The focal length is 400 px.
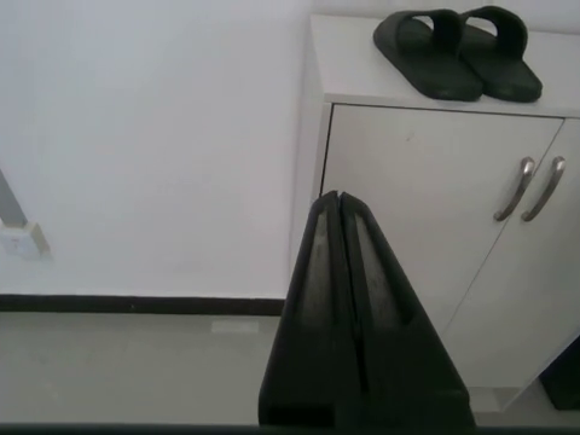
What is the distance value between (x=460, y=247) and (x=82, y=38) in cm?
61.2

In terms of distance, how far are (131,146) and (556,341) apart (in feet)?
2.693

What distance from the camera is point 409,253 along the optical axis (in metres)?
0.500

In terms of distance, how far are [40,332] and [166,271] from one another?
1.133 feet

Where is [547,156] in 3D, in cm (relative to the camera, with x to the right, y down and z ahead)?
(28.0, -6.6, 41.3)

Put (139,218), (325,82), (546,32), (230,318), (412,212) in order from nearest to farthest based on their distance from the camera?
(325,82)
(412,212)
(546,32)
(139,218)
(230,318)

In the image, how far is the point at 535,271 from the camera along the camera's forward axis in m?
0.539

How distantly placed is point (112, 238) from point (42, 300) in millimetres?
284

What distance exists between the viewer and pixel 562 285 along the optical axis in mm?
562

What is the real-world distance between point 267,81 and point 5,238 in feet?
1.998

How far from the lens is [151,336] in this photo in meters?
0.946

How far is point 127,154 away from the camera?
0.707 meters

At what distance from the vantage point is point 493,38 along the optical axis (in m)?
0.472

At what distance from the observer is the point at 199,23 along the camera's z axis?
0.578m

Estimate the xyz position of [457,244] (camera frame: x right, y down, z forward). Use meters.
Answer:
(0.215, 0.035, 0.496)

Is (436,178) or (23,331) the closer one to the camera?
(436,178)

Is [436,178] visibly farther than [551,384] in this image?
No

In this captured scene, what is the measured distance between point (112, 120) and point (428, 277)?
56.1cm

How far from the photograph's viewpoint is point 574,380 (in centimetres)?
84.0

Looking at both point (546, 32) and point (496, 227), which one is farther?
point (546, 32)

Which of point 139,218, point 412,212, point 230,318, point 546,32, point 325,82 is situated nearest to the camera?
point 325,82

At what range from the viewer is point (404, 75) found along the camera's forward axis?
393 mm

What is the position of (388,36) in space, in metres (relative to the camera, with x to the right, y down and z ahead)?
(0.106, -0.196, 0.423)
